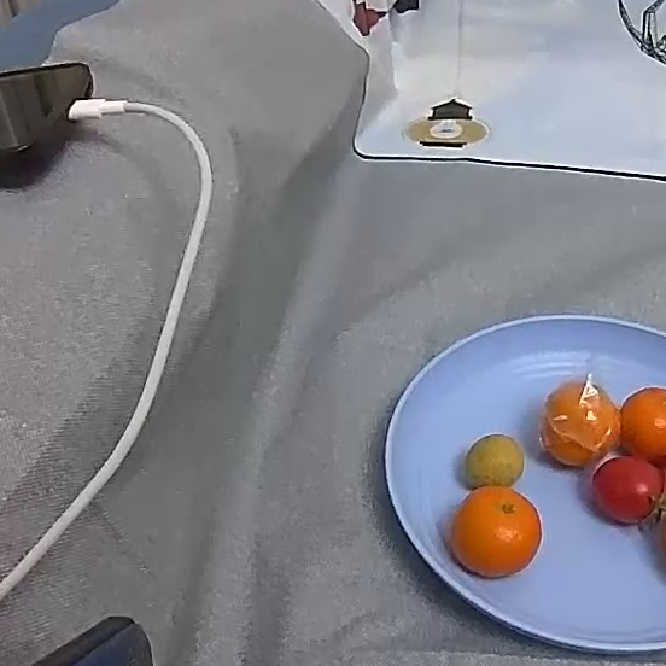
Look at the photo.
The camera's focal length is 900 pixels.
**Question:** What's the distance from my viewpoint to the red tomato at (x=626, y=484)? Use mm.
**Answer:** Roughly 395 millimeters from the viewpoint.

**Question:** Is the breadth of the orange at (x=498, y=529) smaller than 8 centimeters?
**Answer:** yep

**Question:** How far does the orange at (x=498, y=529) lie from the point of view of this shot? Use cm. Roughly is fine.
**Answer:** Roughly 37 centimeters from the viewpoint.

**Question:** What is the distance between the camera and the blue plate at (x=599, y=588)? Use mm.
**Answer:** 378 millimeters or so.

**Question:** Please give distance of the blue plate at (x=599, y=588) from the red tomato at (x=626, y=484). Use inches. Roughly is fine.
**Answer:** Around 2 inches, point to point.

